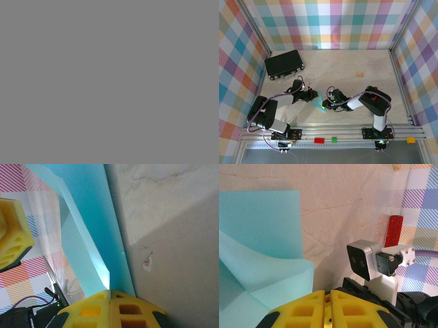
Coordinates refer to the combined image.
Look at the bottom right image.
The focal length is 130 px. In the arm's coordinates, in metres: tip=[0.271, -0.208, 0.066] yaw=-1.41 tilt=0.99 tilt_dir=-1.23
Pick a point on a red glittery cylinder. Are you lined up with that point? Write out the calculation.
Red glittery cylinder: pixel (393, 230)
Where the gripper would land if lowered straight down: (287, 279)
Error right in the image ≈ 0.410 m
Error up in the image ≈ -0.021 m (measured in the arm's xy plane; from this camera angle, the point appears above the landing spot)
Image right, in the arm's axes = (cos(yaw), sin(yaw)) = (cos(-1.41), sin(-1.41)) = (0.160, -0.987)
Image up, in the arm's axes = (-sin(yaw), cos(yaw)) = (0.987, 0.160)
Move = error right · image right + error up · image up = 0.410 · (0.160, -0.987) + (-0.021) · (0.987, 0.160) = (0.045, -0.408) m
Goal = tip + move = (0.271, -0.208) + (0.045, -0.408) = (0.316, -0.616) m
Length of the move = √(0.045² + (-0.408)²) = 0.410 m
Lined up (within 0.02 m)? 0.410 ≥ 0.02, so no
